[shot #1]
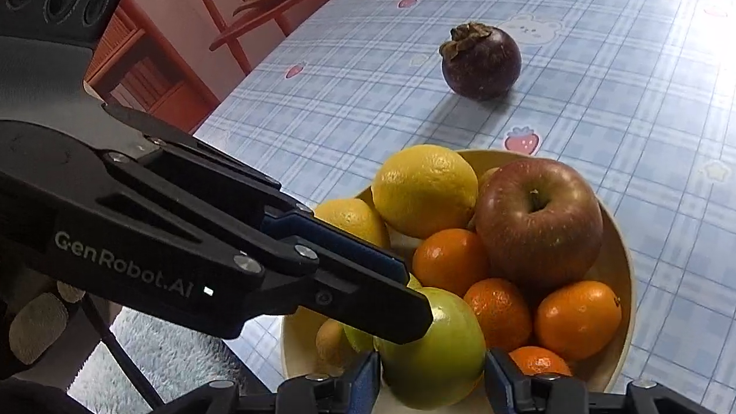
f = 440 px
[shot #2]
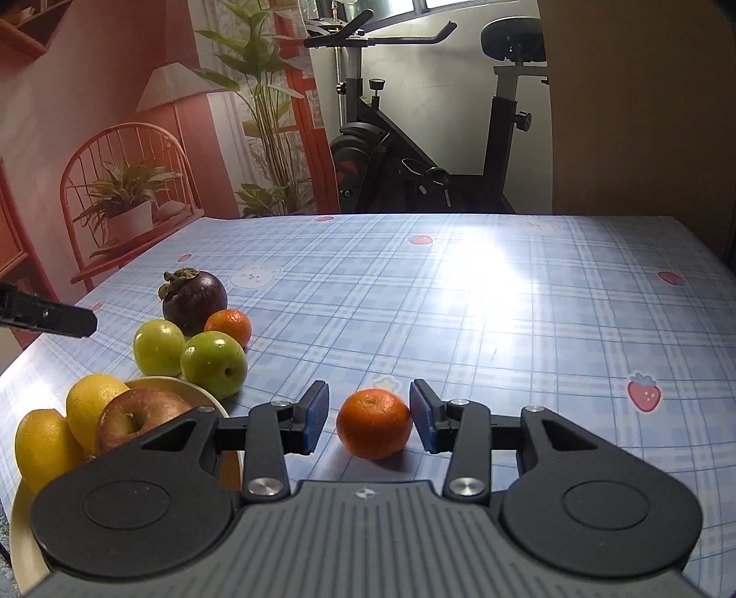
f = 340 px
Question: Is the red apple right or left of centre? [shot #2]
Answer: Left.

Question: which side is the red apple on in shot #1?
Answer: Right.

